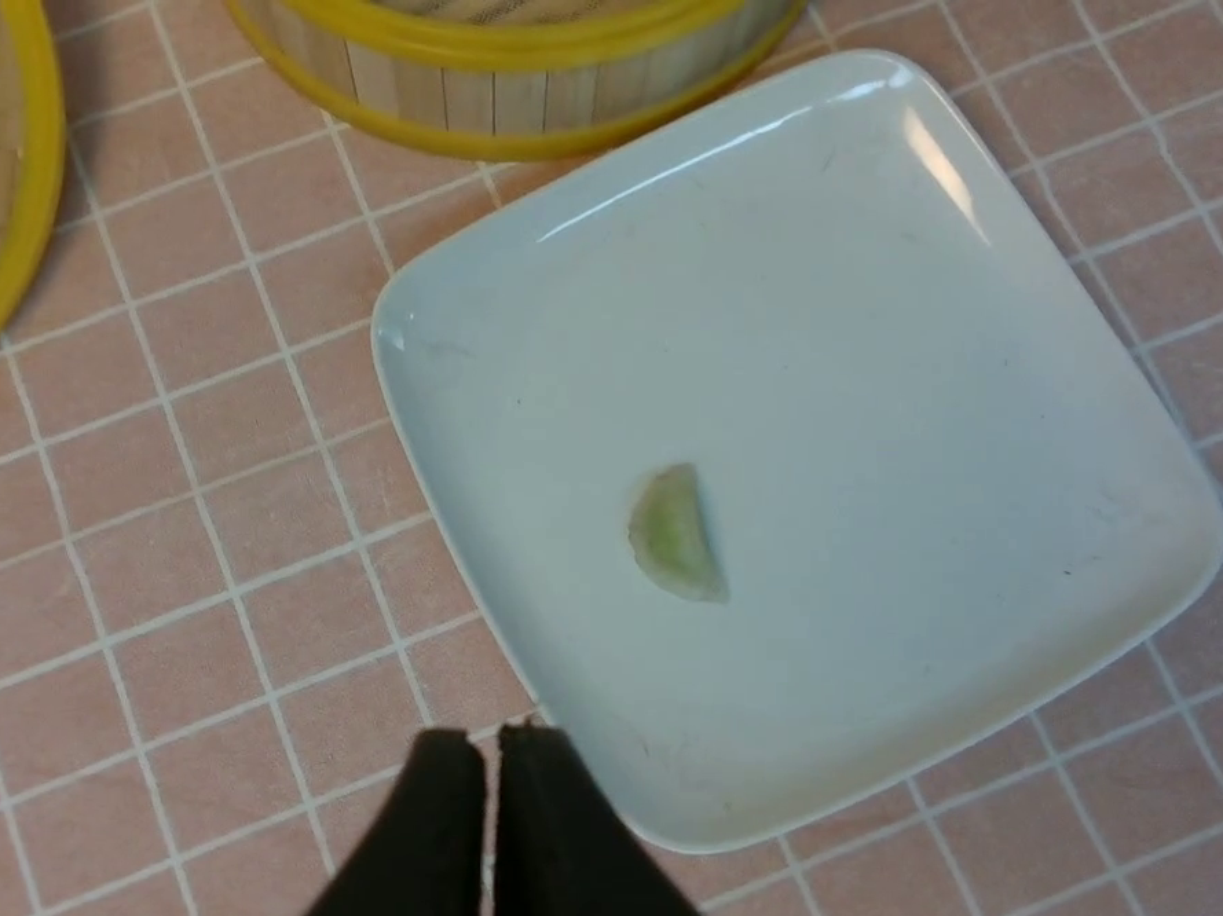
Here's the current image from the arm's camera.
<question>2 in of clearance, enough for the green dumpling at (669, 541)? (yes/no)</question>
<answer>yes</answer>
